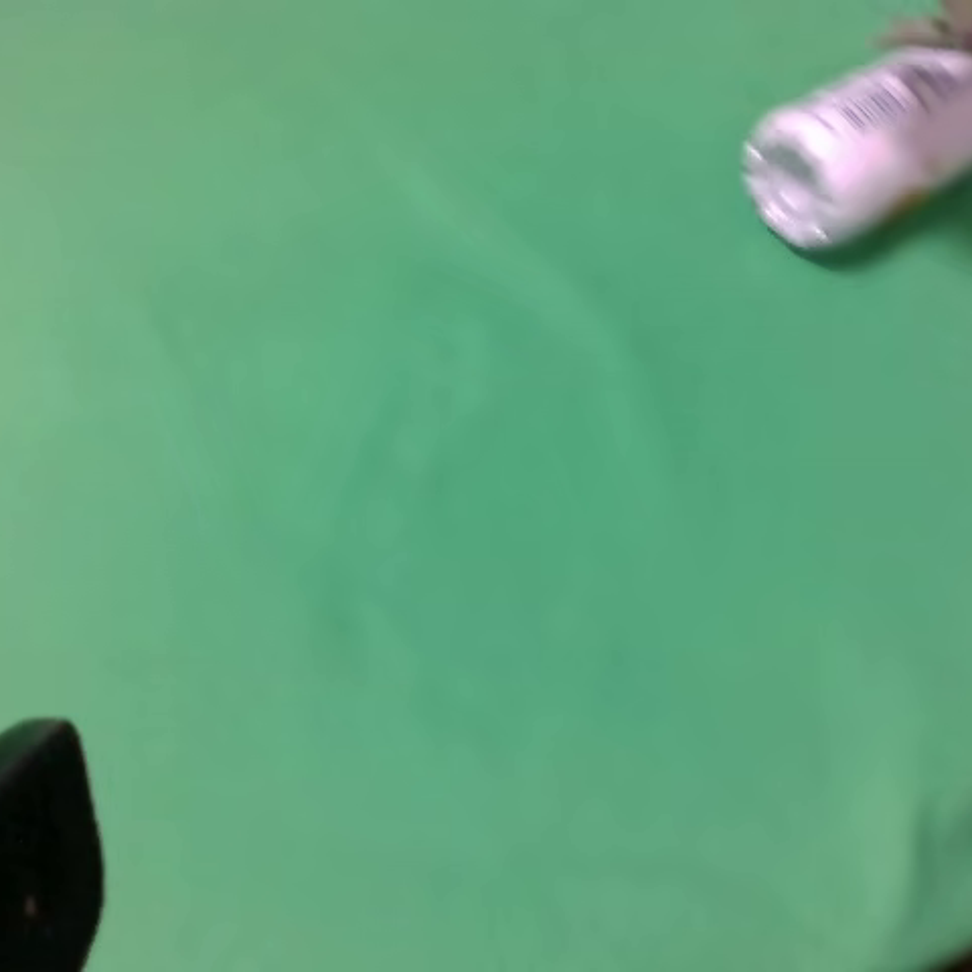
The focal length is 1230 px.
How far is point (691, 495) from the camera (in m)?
0.40
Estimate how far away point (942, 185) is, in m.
0.44
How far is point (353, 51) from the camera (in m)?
0.48
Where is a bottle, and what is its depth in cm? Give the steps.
Position in the image: (839, 160)
Edge pixels: (866, 69), (929, 194)
Span in the image = √((929 - 866)² + (194 - 69)²) = 140 px
Actual span ≈ 4.8 cm
Depth = focal length × actual span / span in the image = 1230 × 4.8 / 140 = 42.2 cm
